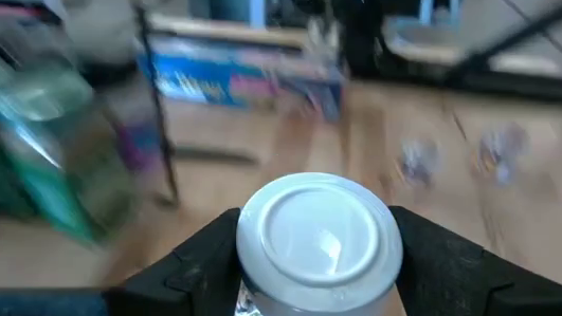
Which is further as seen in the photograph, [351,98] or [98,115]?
[351,98]

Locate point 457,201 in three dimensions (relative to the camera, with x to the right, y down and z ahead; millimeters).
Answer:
(175, 43, 337)

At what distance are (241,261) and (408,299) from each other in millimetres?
45

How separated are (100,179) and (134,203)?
0.145 ft

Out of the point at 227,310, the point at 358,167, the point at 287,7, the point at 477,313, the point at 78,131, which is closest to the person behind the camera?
the point at 477,313

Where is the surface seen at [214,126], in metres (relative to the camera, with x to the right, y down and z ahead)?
(-0.081, -0.039, 0.418)

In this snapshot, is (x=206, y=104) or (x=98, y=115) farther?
(x=206, y=104)

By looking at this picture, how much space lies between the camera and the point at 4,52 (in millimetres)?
206

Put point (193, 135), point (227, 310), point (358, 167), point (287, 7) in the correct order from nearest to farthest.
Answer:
point (227, 310), point (358, 167), point (193, 135), point (287, 7)

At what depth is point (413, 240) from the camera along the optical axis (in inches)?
3.33

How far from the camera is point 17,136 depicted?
0.173m

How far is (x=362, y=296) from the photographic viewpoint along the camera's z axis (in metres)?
0.078

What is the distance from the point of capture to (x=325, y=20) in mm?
651

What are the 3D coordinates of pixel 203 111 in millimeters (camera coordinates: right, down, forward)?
(-100, -60, 443)

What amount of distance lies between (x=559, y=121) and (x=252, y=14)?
1939 millimetres

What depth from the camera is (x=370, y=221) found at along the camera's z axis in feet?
0.293

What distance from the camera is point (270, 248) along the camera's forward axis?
0.084m

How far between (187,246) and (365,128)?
379 millimetres

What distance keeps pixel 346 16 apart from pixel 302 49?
0.337 ft

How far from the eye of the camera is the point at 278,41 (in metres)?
0.598

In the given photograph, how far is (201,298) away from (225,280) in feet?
0.051

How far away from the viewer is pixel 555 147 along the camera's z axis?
1.364 feet

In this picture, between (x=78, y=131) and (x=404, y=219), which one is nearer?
(x=404, y=219)
